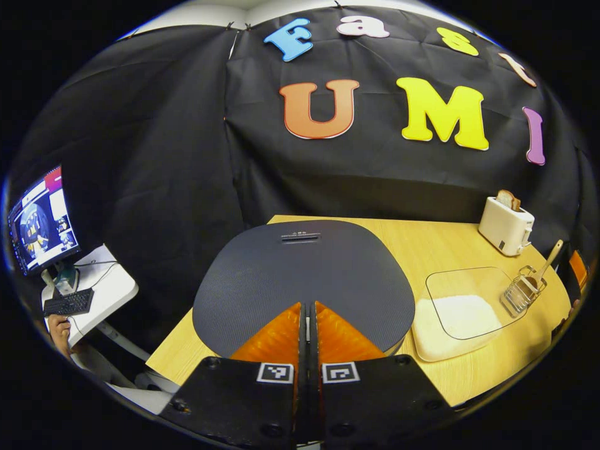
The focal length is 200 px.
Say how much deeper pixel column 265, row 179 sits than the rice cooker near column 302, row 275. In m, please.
0.663 metres

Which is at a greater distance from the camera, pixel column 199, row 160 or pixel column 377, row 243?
pixel column 199, row 160

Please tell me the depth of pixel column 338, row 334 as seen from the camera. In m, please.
0.102 metres

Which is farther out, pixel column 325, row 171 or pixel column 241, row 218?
pixel column 241, row 218

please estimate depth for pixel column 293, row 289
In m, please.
0.174 metres

